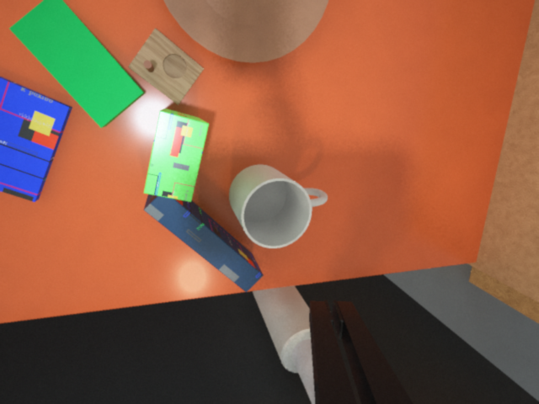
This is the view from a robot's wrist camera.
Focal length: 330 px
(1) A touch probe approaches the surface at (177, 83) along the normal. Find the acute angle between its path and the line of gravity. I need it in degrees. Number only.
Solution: 0
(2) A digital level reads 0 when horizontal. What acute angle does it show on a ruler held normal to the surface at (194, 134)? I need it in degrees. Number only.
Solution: 90
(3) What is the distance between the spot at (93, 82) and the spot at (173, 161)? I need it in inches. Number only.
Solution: 6.5
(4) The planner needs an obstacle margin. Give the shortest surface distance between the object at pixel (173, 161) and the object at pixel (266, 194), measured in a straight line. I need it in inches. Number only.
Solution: 2.5
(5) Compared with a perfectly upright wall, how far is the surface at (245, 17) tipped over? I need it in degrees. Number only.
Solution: 90
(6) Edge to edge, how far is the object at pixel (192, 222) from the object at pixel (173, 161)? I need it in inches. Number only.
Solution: 0.5
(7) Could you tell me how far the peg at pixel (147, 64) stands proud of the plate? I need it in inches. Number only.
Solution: 1.8
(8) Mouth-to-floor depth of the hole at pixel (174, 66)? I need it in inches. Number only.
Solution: 0.3
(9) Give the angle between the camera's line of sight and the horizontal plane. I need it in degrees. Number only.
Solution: 67
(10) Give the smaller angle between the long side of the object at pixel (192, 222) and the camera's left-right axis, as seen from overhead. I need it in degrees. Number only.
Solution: 47
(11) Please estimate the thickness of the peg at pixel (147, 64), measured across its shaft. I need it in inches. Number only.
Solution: 0.3
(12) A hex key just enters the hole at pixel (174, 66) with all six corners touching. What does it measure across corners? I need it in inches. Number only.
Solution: 1.1
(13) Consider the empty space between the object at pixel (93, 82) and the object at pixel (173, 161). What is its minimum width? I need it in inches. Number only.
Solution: 1.1
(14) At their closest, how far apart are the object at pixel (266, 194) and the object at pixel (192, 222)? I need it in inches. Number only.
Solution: 1.1
